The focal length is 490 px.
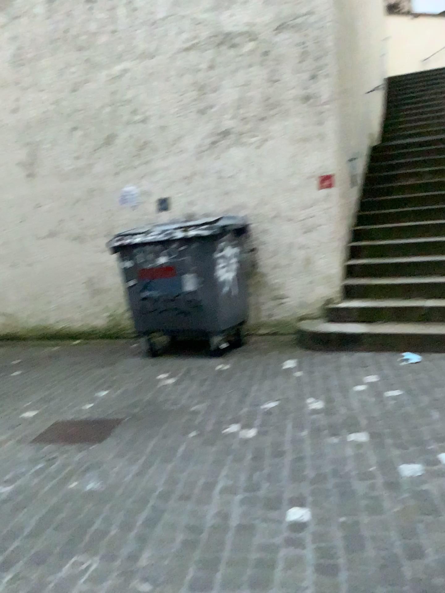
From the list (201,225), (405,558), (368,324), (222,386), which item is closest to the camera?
(405,558)

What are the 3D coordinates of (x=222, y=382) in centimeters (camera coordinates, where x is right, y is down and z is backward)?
(1, 73, -390)

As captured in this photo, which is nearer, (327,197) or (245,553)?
(245,553)

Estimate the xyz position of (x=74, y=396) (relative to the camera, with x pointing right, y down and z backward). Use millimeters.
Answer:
(-1191, 858, -3965)

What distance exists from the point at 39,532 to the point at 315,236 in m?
3.53

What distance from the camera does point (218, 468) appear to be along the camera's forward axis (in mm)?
2621

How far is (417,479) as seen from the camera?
2348 mm

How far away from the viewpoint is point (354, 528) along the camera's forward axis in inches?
81.2

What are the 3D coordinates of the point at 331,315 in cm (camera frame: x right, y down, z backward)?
(104, 24, -464)

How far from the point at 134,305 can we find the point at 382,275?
252cm

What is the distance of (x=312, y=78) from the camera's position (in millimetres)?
4730

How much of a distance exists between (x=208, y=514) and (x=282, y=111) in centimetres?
388

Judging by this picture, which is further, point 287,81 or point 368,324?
point 287,81

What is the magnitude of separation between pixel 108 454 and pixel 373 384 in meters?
1.87

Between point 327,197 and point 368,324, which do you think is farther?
point 327,197

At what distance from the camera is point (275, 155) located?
490 cm

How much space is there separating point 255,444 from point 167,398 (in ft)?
3.50

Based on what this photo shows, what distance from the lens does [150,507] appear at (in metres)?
2.35

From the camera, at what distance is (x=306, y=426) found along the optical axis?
2.98m

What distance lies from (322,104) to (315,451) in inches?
132

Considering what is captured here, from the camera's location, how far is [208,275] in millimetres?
4480

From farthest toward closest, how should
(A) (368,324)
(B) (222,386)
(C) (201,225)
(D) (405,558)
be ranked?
(C) (201,225)
(A) (368,324)
(B) (222,386)
(D) (405,558)

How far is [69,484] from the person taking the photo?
2.63 m
